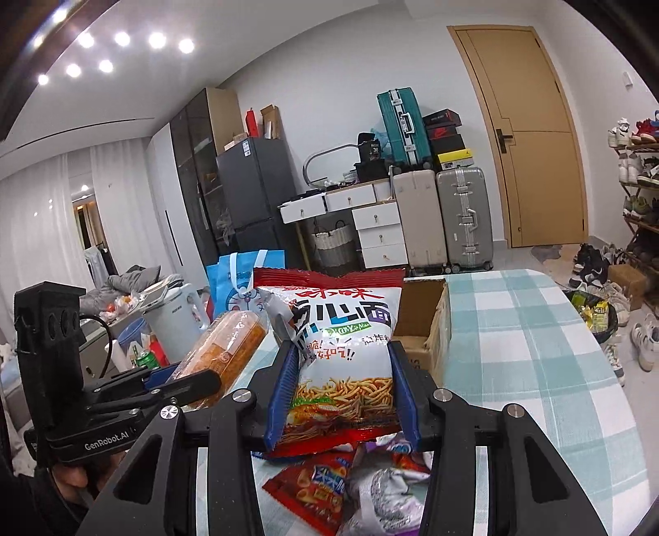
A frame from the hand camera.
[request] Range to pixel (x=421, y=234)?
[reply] 2.02 m
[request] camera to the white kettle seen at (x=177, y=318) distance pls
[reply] 0.66 m
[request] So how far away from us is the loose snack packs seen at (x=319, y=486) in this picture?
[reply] 0.17 m
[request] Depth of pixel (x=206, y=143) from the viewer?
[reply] 2.43 m
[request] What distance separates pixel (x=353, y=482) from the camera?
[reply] 0.18 m
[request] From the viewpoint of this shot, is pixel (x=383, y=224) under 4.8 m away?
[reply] Yes
